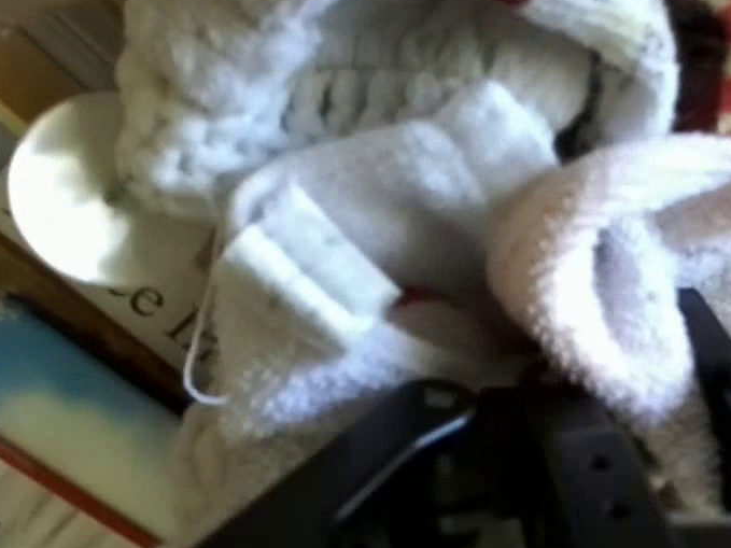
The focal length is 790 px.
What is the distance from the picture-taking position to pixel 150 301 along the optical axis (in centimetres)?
16.5

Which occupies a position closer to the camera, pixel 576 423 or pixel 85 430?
pixel 576 423

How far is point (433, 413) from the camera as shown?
0.387 feet

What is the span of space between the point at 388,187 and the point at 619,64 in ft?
0.132

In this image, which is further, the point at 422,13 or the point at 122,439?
the point at 122,439

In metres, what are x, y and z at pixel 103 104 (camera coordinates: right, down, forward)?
(-0.044, -0.029, 0.141)

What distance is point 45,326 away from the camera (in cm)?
16.2

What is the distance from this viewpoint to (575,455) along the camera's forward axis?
0.098 m

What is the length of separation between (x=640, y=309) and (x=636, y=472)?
0.032 m

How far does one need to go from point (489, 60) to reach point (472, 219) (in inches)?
0.98

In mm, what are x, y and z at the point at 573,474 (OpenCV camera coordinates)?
(25, 24, 94)

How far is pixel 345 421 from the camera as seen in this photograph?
12.7 cm

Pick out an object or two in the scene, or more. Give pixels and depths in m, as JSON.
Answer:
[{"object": "crumpled white fuzzy towel", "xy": [573, 276], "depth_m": 0.113}]

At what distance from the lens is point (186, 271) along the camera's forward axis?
0.520 ft

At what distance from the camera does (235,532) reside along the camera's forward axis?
0.097 m

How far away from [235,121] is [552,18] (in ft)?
0.166

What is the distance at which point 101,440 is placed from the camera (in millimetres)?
168
